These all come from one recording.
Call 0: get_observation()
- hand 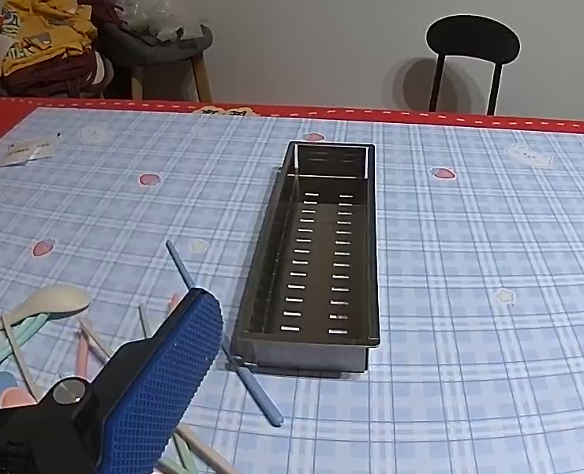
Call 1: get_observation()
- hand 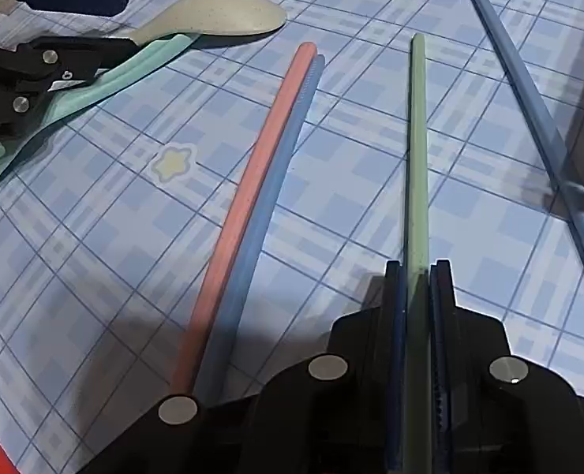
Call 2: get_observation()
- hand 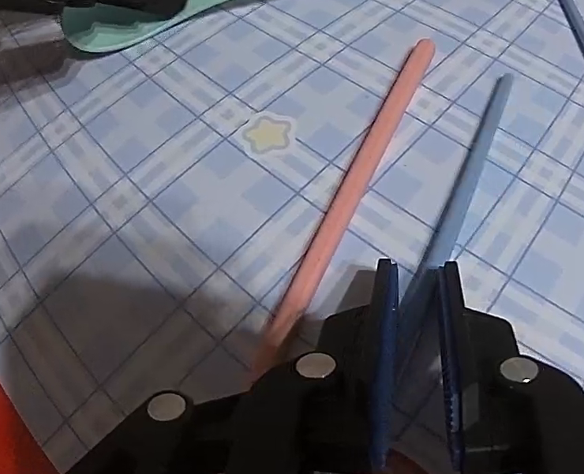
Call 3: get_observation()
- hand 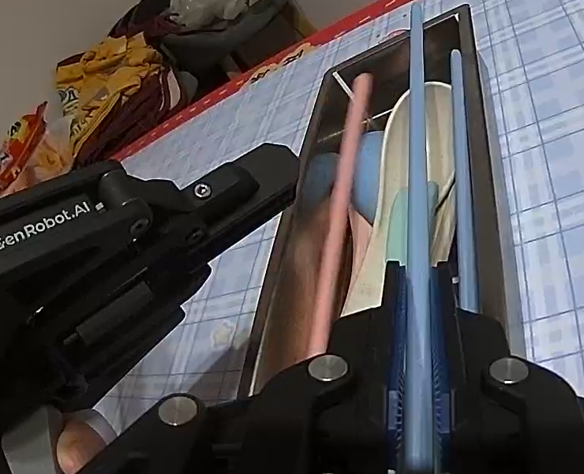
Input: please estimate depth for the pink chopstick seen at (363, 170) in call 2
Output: around 5.9 in
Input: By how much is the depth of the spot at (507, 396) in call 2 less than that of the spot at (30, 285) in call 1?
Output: 3.8 in
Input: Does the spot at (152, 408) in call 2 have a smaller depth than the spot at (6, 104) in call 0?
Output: yes
